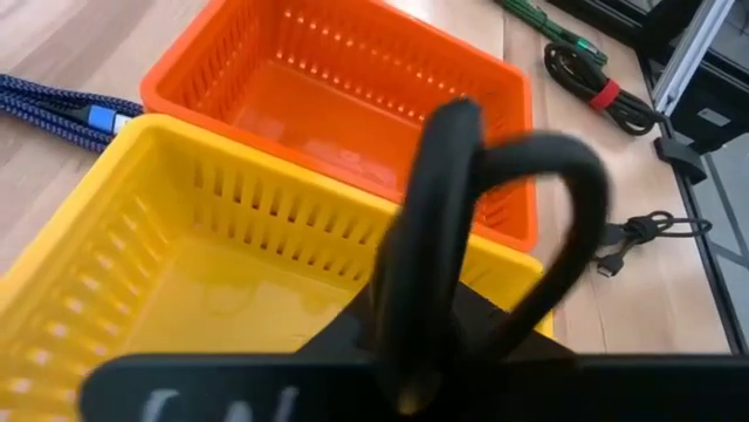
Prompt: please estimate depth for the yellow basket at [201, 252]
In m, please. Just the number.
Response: 0.158

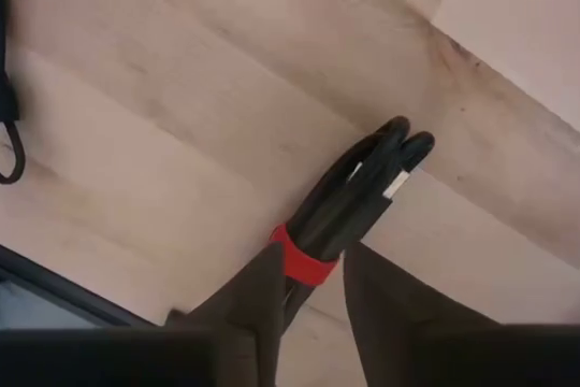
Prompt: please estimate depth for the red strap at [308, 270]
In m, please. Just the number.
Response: 0.142

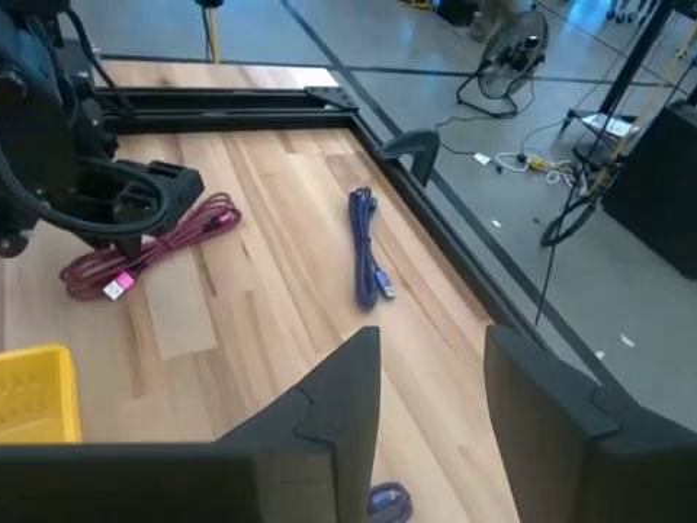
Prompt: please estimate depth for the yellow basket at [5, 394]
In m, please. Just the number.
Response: 0.261

